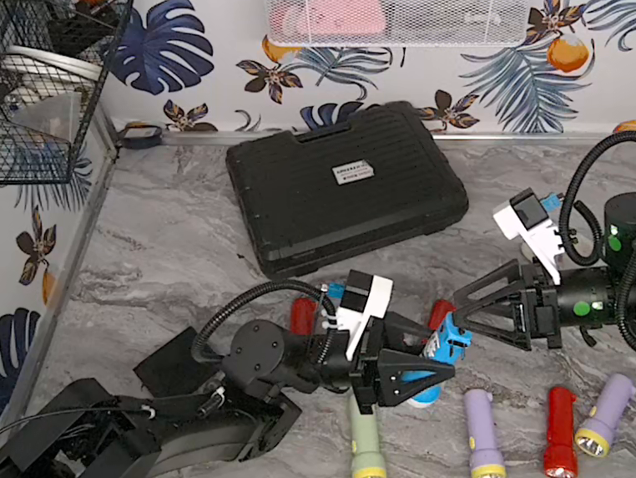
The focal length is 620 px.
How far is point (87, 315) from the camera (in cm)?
99.9
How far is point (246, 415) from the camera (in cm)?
62.0
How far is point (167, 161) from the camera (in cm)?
120.7
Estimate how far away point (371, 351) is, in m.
0.638
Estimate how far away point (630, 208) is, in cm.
57.5
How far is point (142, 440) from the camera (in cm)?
46.9
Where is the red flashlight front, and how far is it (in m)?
(562, 462), 0.829 m
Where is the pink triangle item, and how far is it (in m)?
(345, 3), 0.912 m
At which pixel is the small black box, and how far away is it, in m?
(160, 368), 0.913 m
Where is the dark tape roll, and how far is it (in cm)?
(142, 135), 123.8 cm
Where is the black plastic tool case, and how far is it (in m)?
(313, 195), 1.068 m
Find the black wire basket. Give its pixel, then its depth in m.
(8, 97), 0.853 m
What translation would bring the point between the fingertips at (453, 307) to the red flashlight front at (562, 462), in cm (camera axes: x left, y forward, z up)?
-16.7, 17.6, -23.4
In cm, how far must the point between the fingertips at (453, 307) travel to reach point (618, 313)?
16.4
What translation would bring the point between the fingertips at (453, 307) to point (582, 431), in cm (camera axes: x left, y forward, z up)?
-19.9, 19.2, -19.8
